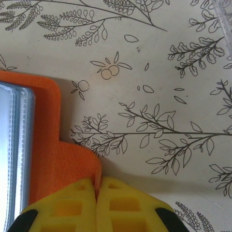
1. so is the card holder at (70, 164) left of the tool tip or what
yes
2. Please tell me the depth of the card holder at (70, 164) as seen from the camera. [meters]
0.097m
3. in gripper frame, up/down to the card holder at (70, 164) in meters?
0.008m up
